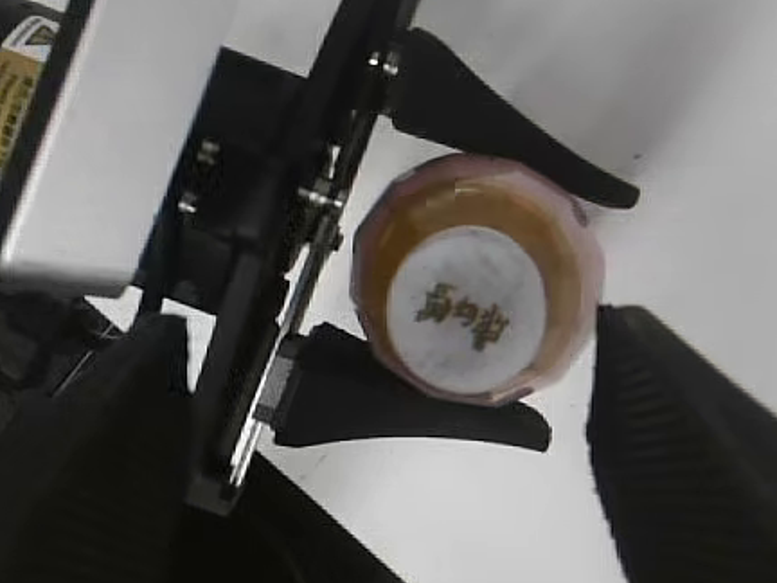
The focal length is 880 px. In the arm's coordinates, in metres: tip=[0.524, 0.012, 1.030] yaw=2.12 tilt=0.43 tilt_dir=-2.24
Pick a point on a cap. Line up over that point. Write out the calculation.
Cap: at (468, 301)
Spot straight below the gripper: (423, 325)
Gap right in the picture ≈ 0.008 m
Gap up in the picture ≈ 0.004 m
Picture right, in the arm's axes = (cos(yaw), sin(yaw)) = (cos(2.12), sin(2.12)) = (-0.522, 0.853)
Picture up, in the arm's axes = (-sin(yaw), cos(yaw)) = (-0.853, -0.522)
Move = gap right · picture right + gap up · picture up = 0.008 · (-0.522, 0.853) + 0.004 · (-0.853, -0.522) = (-0.008, 0.005) m
New position = tip + move = (0.524, 0.012) + (-0.008, 0.005) = (0.516, 0.017) m
Distance to move = √((-0.008)² + 0.005²) = 0.009 m
Lined up before moving (within 0.02 m)? 0.009 < 0.02, so yes
